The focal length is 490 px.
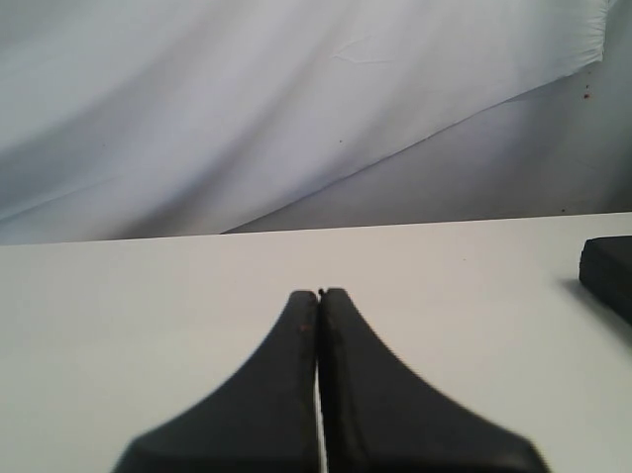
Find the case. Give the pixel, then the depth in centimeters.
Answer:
(608, 277), 48.9 centimeters

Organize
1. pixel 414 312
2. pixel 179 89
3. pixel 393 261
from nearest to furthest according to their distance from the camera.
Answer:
1. pixel 414 312
2. pixel 393 261
3. pixel 179 89

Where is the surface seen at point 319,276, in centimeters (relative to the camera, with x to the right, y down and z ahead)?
(0.4, 4.7, 57.7)

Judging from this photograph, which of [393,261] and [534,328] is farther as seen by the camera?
[393,261]

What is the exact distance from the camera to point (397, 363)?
3.31 inches

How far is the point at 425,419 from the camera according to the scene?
0.211 feet

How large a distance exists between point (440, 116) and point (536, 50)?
189 mm

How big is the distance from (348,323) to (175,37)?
30.80 inches

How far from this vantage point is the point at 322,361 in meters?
0.10

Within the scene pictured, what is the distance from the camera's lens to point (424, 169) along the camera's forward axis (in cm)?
95.2

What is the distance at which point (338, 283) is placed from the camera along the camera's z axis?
564 millimetres

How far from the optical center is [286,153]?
884 mm

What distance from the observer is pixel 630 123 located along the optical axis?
3.012 feet

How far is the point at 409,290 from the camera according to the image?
0.55 metres

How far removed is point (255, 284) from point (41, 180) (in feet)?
1.74

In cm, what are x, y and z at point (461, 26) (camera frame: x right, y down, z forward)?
(24.4, -35.5, 81.4)

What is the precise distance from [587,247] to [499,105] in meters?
0.45

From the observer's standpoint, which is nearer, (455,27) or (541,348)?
(541,348)
